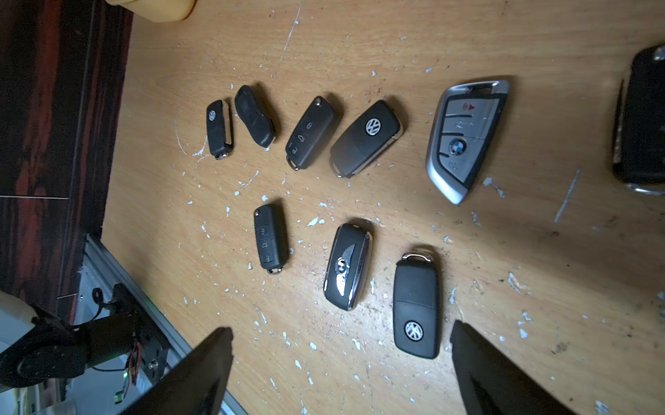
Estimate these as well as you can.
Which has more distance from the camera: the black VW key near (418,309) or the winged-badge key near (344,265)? the winged-badge key
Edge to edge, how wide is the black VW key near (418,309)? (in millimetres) approx. 32 mm
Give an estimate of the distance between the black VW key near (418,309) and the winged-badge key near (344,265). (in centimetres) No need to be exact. approx. 6 cm
